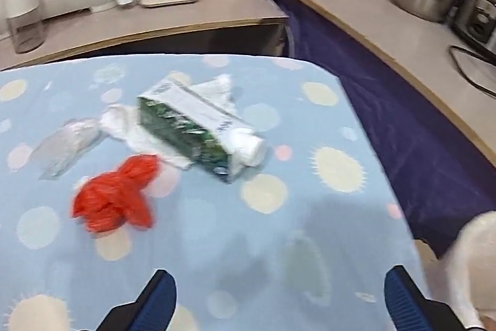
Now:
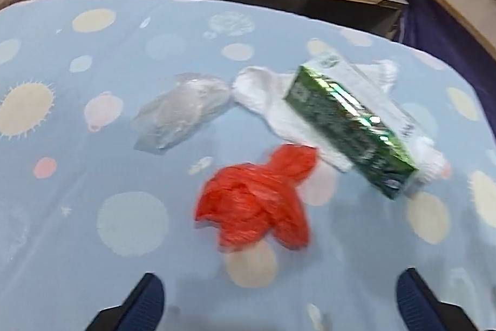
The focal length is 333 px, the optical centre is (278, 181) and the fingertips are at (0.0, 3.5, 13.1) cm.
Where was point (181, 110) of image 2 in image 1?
[63, 147]
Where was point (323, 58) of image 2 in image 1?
[156, 87]
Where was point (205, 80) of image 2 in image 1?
[79, 122]
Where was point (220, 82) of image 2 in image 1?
[90, 121]
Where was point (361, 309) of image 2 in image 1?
[199, 270]
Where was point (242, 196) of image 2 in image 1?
[93, 194]
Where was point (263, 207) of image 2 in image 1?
[107, 199]
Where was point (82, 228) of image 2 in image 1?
[8, 236]
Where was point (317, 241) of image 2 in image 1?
[161, 222]
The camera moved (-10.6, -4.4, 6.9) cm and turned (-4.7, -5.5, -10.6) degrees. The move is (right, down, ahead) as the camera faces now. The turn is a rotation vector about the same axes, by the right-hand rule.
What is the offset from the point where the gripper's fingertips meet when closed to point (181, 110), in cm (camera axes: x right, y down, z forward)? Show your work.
Match in image 1: (63, 147)
Lens distortion: too large to triangulate
Depth ≈ 22.2 cm
Right of the camera ≈ -6.8 cm
Down from the camera ≈ -4.9 cm
From the fingertips = (right, down, depth) - fingertips = (-6.8, -4.9, 22.2) - (0.0, 3.5, 13.1) = (-6.8, -8.4, 9.1) cm
Between the fingers? no
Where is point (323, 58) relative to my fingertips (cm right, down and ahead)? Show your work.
Match in image 1: (156, 87)
Lens distortion: too large to triangulate
Depth ≈ 24.4 cm
Right of the camera ≈ 3.5 cm
Down from the camera ≈ -9.5 cm
From the fingertips = (right, down, depth) - fingertips = (3.5, -9.5, 24.4) - (0.0, 3.5, 13.1) = (3.5, -13.0, 11.3) cm
Between the fingers? no
